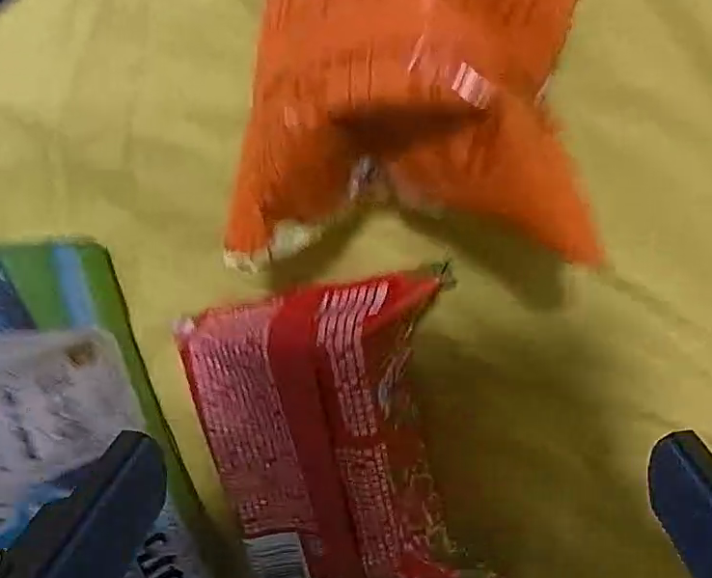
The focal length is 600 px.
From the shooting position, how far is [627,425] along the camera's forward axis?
132 mm

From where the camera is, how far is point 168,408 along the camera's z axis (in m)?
0.170

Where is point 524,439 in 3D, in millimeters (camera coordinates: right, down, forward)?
(42, 38, 140)

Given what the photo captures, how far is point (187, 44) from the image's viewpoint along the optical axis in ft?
0.509

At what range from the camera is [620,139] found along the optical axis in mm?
124

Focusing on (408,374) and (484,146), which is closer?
(484,146)

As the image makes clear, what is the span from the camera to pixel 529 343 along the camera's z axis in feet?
0.453

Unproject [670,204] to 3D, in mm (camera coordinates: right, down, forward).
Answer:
(73, -19, 123)

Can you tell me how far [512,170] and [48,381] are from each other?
0.123 m

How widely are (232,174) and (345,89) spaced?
0.057 metres

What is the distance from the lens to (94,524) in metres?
0.083

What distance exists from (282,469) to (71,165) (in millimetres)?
114

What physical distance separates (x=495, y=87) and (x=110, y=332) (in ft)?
0.410

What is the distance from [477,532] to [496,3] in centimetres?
13.1

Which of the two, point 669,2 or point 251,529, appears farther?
point 251,529

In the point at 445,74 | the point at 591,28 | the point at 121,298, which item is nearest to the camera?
the point at 445,74

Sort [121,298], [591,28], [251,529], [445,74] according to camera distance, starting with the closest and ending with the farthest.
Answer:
1. [445,74]
2. [591,28]
3. [251,529]
4. [121,298]

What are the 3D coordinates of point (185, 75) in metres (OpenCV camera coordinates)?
(-0.049, -0.060, 0.156)

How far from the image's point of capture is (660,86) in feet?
0.392

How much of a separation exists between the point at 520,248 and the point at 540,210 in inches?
1.29

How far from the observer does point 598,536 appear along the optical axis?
13.6 centimetres

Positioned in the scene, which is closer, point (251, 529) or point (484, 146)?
point (484, 146)

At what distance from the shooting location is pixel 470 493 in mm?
146
